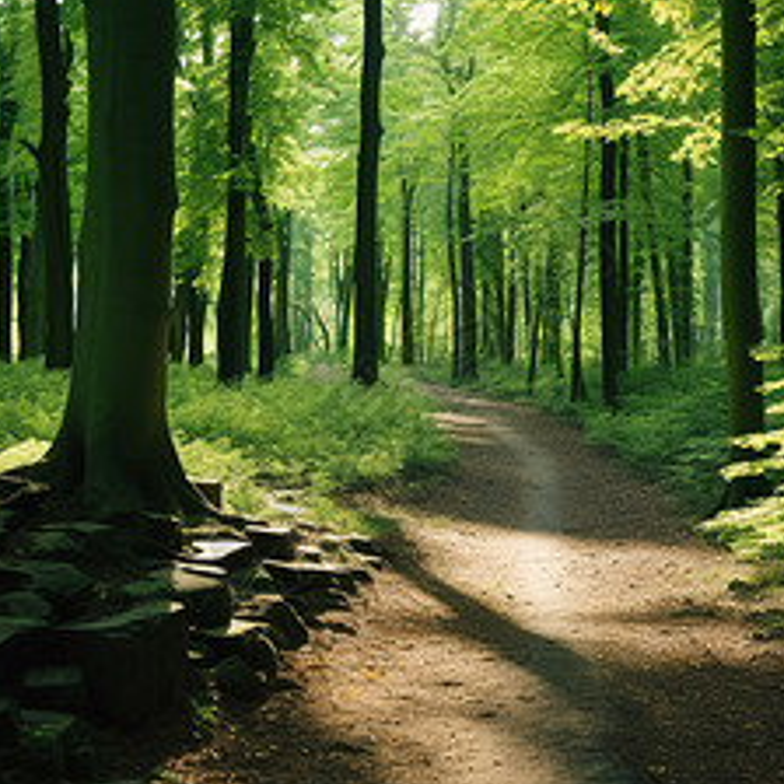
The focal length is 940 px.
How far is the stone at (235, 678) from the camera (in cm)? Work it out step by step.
Endpoints: (212, 678), (261, 678)
Physical size ≈ 29.6 cm
Apparent size = 261 − 212 = 49 px
Depth = focal length × physical size ÷ apparent size = 940 × 29.6 ÷ 49 = 567.8 cm
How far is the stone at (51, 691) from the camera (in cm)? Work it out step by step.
Endpoints: (18, 688), (85, 688)
Physical size ≈ 33.4 cm
Apparent size = 85 − 18 = 67 px
Depth = focal length × physical size ÷ apparent size = 940 × 33.4 ÷ 67 = 468.6 cm
